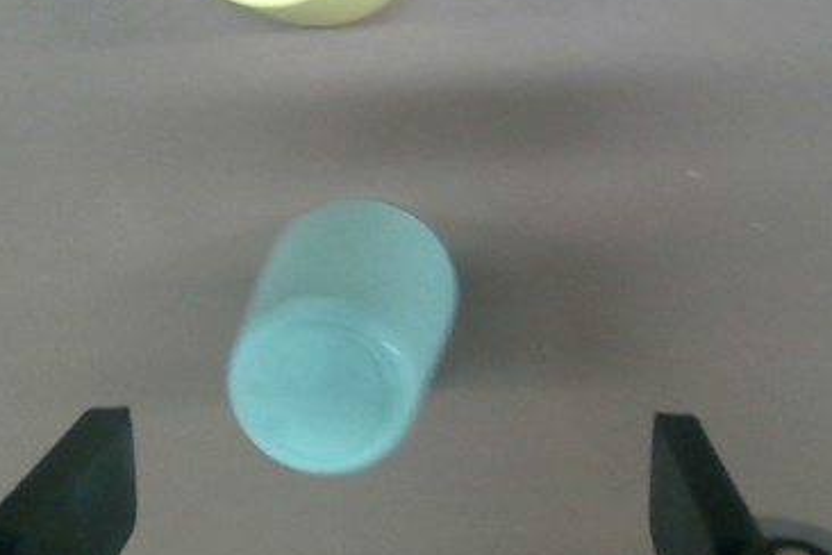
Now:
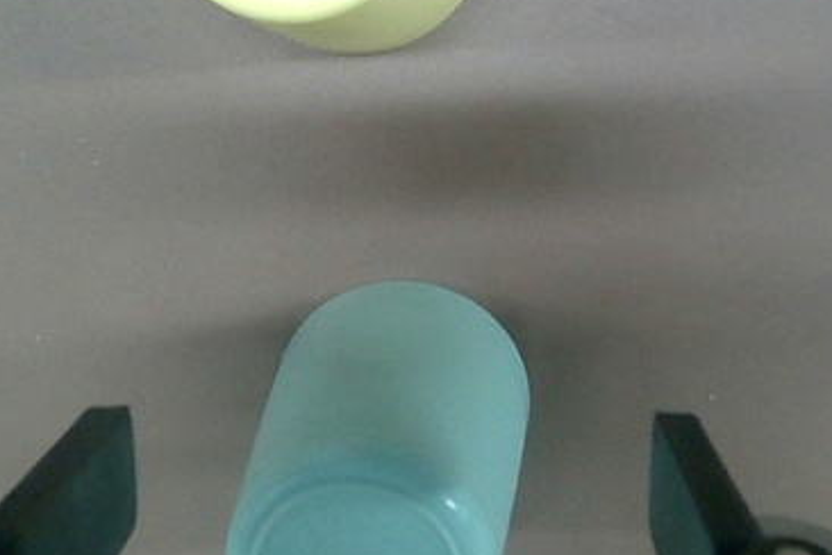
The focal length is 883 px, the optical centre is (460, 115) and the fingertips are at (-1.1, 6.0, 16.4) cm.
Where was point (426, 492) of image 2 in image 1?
[368, 333]
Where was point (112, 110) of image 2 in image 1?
[135, 70]
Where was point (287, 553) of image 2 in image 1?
[272, 375]
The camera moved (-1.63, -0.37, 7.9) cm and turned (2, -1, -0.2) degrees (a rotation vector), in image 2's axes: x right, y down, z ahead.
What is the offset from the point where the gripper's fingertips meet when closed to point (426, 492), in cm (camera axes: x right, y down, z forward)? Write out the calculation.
Same point in image 1: (368, 333)
Lens distortion: small
With the camera's turn undone = (368, 333) rotated by (-2, 1, 0.2) degrees = (382, 365)
Parallax in y = 365 - 492 = -127 px
Pixels from centre = 365 - 115 = 250 px
Depth = (focal length × move down - pixels from centre × move ahead) / parallax = (883 × (-0.37) - 250 × 7.9) / (-127) = (-326.71 - 1975) / (-127) = -2301.71 / (-127) = 18.1 cm
Right of the camera = (x - centre x) × depth / focal length = (426 - 460) × 18.1 / 883 = -0.7 cm
Down from the camera = (y - centre y) × depth / focal length = (492 - 115) × 18.1 / 883 = 7.7 cm
Offset = (right, down, depth) - fingertips = (-0.7, 7.7, 18.1) - (-1.1, 6.0, 16.4) = (0.4, 1.7, 1.7) cm
If I closed now, would that point be between the fingertips? no
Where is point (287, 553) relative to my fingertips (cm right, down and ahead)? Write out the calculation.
Same point in image 1: (272, 375)
Lens distortion: small
With the camera's turn undone = (272, 375) rotated by (-2, 1, 0.2) degrees = (285, 407)
Parallax in y = 407 - 553 = -146 px
Pixels from centre = 407 - 115 = 292 px
Depth = (focal length × move down - pixels from centre × move ahead) / parallax = (883 × (-0.37) - 292 × 7.9) / (-146) = (-326.71 - 2306.8) / (-146) = -2633.51 / (-146) = 18.0 cm
Right of the camera = (x - centre x) × depth / focal length = (287 - 460) × 18.0 / 883 = -3.5 cm
Down from the camera = (y - centre y) × depth / focal length = (553 - 115) × 18.0 / 883 = 8.9 cm
Offset = (right, down, depth) - fingertips = (-3.5, 8.9, 18.0) - (-1.1, 6.0, 16.4) = (-2.4, 2.9, 1.6) cm
If I closed now, would that point be between the fingertips? no
